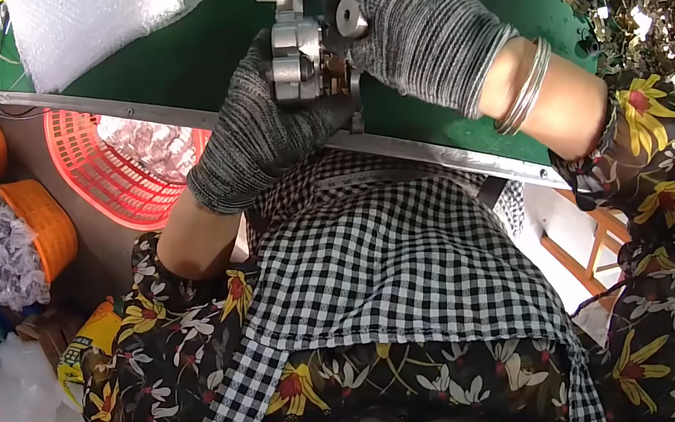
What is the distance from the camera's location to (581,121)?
14.0cm

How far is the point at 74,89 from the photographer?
291 millimetres

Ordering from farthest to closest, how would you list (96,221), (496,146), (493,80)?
(96,221), (496,146), (493,80)

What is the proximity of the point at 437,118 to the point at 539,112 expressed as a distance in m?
0.158

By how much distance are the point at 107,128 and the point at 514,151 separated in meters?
1.249

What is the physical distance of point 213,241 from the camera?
0.247m

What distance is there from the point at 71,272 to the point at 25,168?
0.590 meters

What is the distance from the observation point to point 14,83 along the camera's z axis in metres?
0.296

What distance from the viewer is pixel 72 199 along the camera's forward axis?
1272 mm

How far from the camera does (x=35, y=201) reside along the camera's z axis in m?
1.081

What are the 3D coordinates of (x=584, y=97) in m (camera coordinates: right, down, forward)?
(0.127, -0.050, 0.135)

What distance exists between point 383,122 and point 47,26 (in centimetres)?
35.4

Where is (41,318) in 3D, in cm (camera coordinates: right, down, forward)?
(-137.0, 59.6, 113.7)

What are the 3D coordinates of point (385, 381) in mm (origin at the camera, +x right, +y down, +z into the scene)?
(28, 95, 174)

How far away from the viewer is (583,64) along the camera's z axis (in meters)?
0.268

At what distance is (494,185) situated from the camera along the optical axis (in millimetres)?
357

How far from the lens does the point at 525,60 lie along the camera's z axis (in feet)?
0.464

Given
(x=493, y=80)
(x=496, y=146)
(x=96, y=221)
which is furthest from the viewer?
(x=96, y=221)

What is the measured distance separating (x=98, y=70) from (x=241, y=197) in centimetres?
24.9

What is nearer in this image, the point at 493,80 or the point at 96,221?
the point at 493,80

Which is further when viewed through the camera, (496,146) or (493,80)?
(496,146)

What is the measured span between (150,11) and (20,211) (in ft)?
4.383
